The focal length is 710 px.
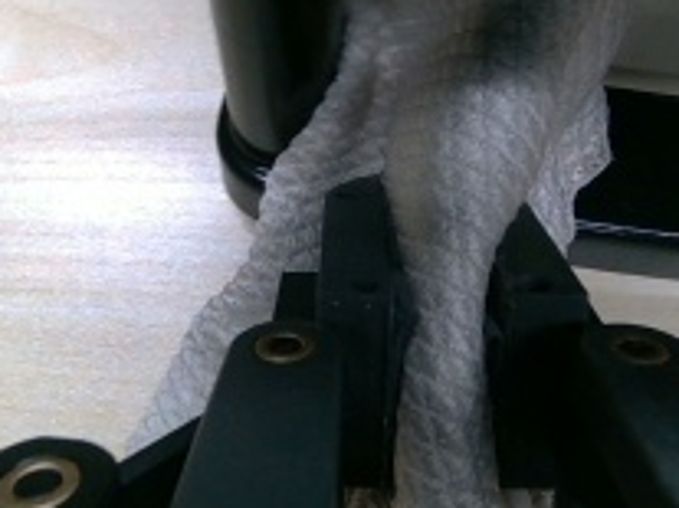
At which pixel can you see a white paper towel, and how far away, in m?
(464, 139), 0.086 m

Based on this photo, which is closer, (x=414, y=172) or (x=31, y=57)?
(x=414, y=172)

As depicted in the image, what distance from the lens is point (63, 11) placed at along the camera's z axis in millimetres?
137

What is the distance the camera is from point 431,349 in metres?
0.083

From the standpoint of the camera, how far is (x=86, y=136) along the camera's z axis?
128 mm

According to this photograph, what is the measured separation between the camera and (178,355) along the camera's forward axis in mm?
101

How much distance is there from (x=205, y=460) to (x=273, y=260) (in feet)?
0.138

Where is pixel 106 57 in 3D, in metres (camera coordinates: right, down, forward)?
(-0.044, -0.038, 0.134)

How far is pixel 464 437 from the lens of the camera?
0.258 ft

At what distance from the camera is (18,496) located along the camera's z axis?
0.059 metres

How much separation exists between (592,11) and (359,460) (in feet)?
0.206

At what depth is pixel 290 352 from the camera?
7.2 cm

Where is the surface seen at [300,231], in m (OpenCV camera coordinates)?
(-0.005, -0.003, 0.098)

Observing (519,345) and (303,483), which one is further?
(519,345)

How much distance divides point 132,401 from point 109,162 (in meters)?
0.043

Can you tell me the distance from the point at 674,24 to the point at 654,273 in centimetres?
5.5

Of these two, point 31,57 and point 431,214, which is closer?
point 431,214

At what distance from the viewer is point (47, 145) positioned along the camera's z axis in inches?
5.00
